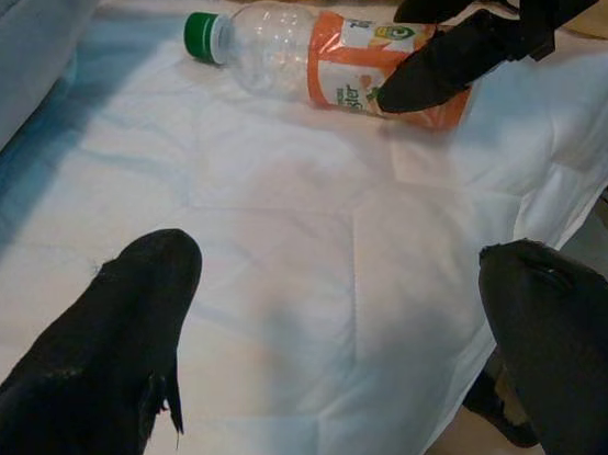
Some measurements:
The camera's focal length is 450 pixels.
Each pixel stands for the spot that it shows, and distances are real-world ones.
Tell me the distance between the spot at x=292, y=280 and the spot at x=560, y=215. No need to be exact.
19 centimetres
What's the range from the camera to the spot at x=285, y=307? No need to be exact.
24 centimetres
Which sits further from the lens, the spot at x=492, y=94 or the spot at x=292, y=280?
the spot at x=492, y=94
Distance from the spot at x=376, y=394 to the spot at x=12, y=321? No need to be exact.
19 centimetres
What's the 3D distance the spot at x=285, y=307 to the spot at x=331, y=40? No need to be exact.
15 centimetres
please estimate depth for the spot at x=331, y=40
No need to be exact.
25 centimetres
